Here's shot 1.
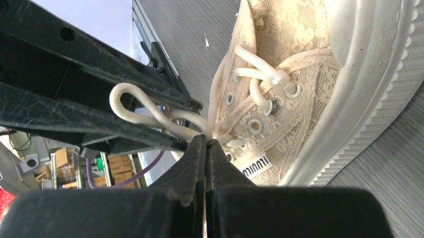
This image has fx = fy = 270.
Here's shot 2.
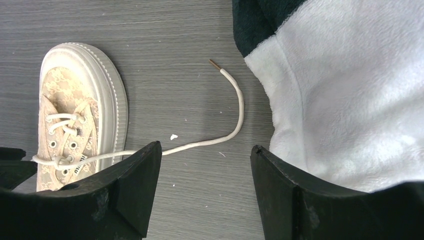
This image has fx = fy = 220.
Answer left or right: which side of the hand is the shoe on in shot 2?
left
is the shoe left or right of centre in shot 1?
right
